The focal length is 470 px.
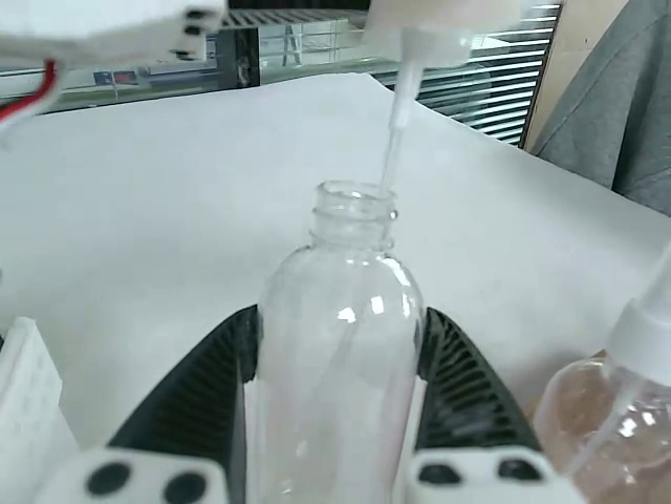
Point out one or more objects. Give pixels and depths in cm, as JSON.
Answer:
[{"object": "bottle", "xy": [336, 347], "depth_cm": 12.3}]

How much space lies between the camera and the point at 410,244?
0.370m

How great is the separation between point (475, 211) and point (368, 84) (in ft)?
1.145

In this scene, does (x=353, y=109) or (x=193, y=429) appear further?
(x=353, y=109)

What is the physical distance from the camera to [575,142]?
46.5cm

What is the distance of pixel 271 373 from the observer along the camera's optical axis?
0.128 meters

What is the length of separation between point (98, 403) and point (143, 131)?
348mm

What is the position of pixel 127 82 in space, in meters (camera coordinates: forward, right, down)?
(0.742, -0.344, -0.265)

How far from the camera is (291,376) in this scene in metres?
0.126

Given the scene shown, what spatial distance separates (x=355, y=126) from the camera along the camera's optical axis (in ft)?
1.815

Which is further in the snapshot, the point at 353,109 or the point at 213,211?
the point at 353,109

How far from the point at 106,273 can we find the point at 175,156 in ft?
0.582

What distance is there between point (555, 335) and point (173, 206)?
0.304m

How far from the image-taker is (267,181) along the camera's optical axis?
1.430 ft

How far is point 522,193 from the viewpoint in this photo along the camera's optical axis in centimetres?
44.5

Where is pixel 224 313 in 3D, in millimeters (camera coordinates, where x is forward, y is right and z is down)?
(295, -76, 38)

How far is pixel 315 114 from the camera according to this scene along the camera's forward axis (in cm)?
57.3

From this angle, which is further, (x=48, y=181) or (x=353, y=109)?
(x=353, y=109)
